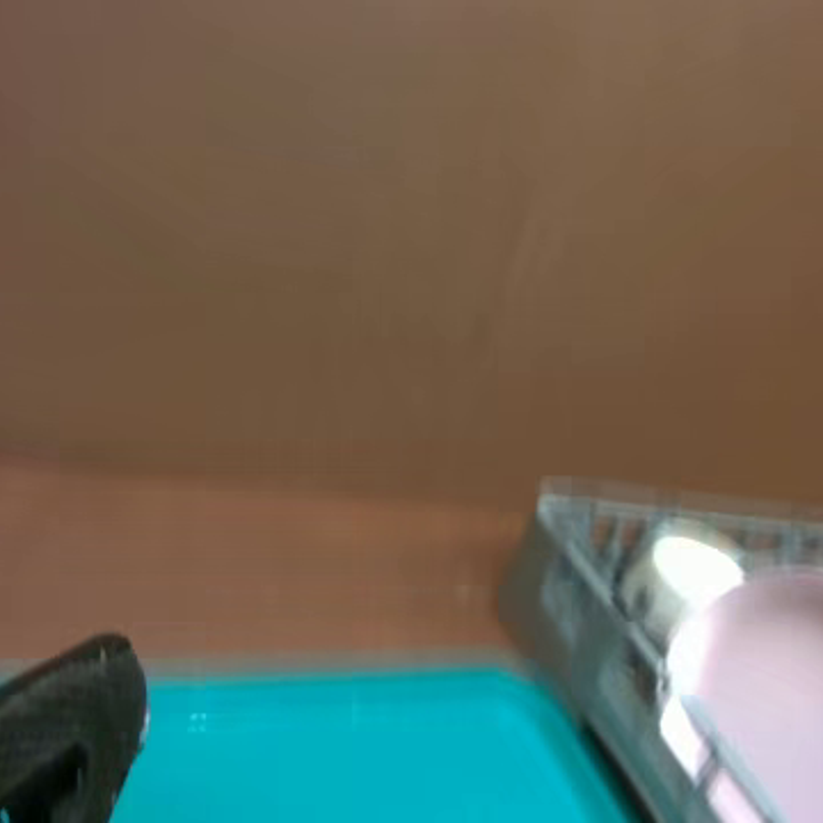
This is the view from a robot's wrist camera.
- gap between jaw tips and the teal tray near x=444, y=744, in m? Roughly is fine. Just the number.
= 0.44
